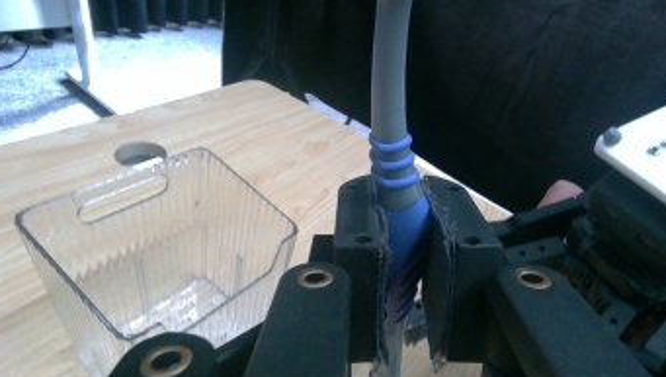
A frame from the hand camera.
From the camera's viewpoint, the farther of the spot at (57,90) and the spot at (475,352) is the spot at (57,90).
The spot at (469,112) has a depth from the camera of 128.1 cm.
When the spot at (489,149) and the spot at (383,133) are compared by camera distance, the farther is the spot at (489,149).
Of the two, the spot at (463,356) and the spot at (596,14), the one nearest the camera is the spot at (463,356).
